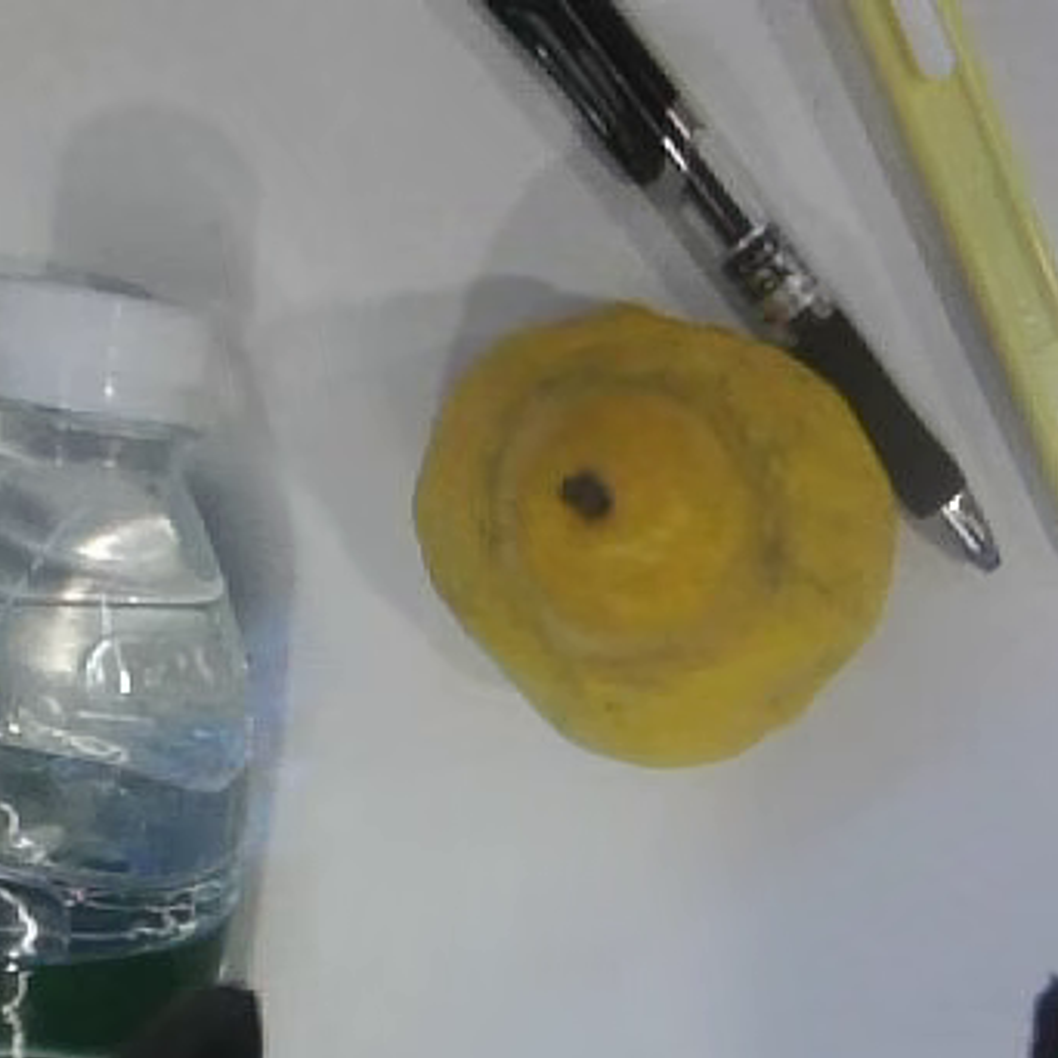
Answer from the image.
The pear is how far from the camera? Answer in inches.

Approximately 7.2 in.

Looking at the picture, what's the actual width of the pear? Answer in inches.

Approximately 2.5 in.

